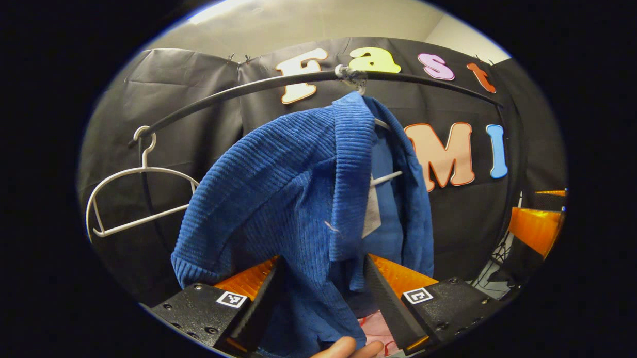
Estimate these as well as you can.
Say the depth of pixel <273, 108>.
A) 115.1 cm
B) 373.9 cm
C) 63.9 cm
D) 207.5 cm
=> C)
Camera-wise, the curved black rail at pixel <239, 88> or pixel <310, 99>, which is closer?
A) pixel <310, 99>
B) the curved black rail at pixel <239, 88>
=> B)
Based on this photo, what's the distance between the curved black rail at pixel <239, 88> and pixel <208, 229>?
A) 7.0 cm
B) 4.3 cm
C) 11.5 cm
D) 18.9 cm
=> D)
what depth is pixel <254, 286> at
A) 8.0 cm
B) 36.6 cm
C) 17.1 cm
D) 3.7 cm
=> A)
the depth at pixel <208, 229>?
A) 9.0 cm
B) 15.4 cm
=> A)
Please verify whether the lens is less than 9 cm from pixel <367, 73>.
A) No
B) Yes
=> A)
